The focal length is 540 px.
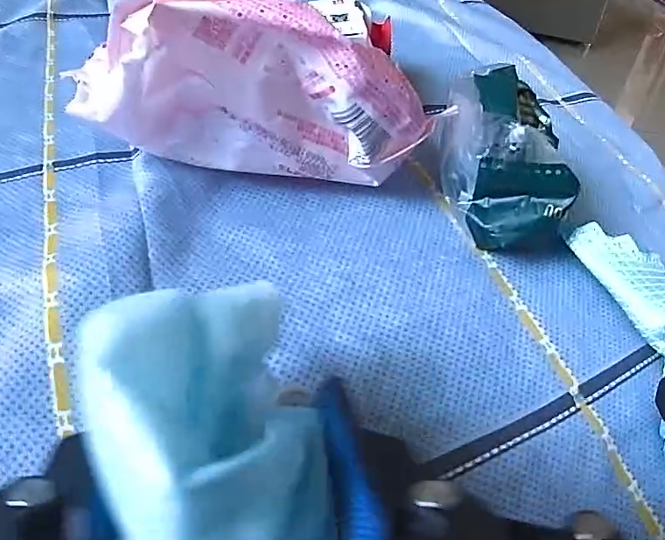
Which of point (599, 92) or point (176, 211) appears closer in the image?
point (176, 211)

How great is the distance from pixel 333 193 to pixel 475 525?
6.40 inches

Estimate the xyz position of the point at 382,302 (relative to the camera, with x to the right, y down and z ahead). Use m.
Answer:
(0.017, 0.011, 0.184)

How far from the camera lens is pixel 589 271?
0.216 m

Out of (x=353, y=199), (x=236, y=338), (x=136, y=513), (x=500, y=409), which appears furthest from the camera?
(x=353, y=199)

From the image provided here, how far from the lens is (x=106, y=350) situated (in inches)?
3.25

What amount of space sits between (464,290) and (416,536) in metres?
0.130

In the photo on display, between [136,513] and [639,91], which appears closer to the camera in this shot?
[136,513]

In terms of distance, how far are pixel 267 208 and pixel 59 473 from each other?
0.143 metres

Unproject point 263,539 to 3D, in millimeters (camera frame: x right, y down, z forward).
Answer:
(-10, 45, 81)

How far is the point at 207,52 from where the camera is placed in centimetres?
16.1

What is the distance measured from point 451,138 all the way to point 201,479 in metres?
0.162

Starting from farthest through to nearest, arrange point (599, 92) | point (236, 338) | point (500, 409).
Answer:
point (599, 92)
point (500, 409)
point (236, 338)

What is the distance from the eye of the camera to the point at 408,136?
189 millimetres

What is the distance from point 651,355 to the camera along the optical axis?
191mm

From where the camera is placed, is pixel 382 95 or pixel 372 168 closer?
pixel 382 95

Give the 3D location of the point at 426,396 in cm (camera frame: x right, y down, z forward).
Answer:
(3.0, 3.9, 16.2)

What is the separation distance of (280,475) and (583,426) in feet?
0.403

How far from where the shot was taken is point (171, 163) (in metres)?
0.211

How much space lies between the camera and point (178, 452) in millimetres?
79

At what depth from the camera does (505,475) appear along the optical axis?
0.148m

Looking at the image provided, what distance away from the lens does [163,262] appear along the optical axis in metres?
0.177
